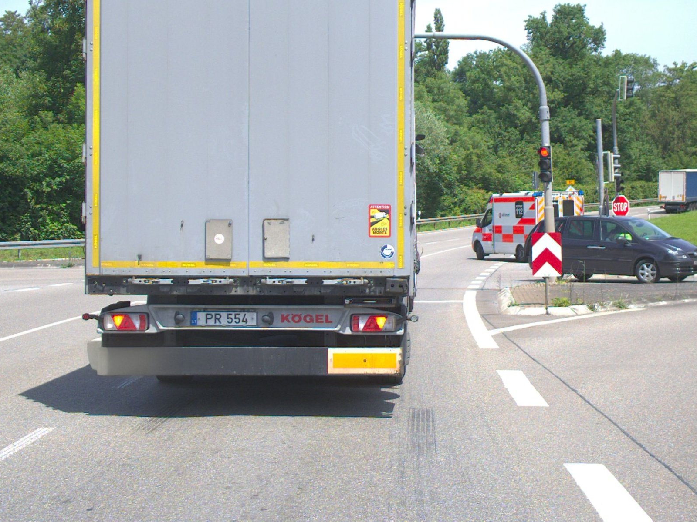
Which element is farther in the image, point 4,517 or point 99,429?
point 99,429

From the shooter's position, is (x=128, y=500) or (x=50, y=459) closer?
(x=128, y=500)

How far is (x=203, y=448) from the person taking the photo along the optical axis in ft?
35.4

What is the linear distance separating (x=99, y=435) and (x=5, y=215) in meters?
54.8

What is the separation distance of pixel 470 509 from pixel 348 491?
783mm

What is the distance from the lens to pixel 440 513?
26.2 feet

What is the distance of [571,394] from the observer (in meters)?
13.6

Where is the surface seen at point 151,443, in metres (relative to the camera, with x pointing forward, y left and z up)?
(10.73, 1.42, -1.31)

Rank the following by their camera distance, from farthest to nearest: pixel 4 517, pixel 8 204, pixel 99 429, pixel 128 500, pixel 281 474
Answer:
pixel 8 204
pixel 99 429
pixel 281 474
pixel 128 500
pixel 4 517

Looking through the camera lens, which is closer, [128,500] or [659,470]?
[128,500]

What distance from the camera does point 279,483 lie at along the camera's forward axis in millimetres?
8885

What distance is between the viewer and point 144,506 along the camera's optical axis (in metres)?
8.15

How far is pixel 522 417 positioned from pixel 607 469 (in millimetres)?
2447

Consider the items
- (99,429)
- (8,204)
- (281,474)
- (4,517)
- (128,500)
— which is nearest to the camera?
(4,517)

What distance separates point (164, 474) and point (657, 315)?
16755 millimetres

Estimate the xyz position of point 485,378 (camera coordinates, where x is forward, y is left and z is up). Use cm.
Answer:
(1480, -135, -116)

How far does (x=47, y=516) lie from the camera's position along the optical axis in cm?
797

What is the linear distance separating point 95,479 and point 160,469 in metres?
0.50

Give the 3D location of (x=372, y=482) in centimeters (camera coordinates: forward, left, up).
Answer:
(895, -14, -132)

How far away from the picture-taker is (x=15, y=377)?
15.1m

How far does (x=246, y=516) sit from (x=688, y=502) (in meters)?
2.50

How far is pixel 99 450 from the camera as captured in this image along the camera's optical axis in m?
10.2

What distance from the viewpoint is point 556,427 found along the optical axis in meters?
11.4
